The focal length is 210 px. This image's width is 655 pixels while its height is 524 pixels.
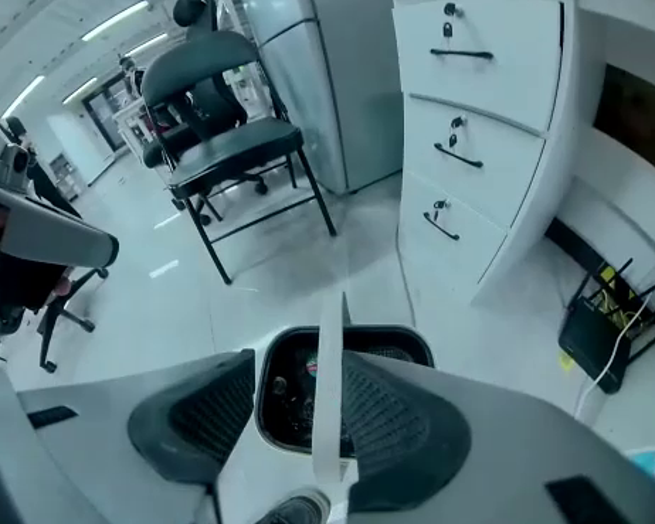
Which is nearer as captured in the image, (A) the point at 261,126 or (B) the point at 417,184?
(B) the point at 417,184

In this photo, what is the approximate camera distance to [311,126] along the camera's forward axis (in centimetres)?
75.5

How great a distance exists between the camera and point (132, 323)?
26.14 inches

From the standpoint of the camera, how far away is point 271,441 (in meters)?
0.247

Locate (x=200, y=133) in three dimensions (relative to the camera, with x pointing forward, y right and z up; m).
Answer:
(0.727, -0.534, 0.560)

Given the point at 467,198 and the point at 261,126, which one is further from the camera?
the point at 261,126

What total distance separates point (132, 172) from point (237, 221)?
3.259 m

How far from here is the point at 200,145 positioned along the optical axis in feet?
2.030

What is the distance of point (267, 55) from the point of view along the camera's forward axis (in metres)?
0.651

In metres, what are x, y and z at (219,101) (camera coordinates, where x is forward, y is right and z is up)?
(0.775, -0.492, 0.774)

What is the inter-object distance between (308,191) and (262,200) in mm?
247

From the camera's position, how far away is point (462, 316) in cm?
54.5

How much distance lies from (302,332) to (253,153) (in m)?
0.428

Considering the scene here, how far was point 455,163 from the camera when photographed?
1.286 feet

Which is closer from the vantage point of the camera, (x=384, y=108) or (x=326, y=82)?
(x=326, y=82)

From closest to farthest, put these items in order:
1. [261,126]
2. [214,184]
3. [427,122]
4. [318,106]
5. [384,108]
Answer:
[427,122] → [214,184] → [261,126] → [318,106] → [384,108]

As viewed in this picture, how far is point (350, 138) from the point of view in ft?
2.444

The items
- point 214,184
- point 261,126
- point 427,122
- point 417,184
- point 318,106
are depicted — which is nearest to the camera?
point 427,122

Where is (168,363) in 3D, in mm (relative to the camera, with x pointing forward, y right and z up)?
(557, -514, -352)

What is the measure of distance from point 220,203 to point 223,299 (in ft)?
2.316

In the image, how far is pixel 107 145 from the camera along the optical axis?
3.535 meters

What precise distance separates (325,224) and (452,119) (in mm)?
590

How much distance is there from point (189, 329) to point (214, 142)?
2.160ft
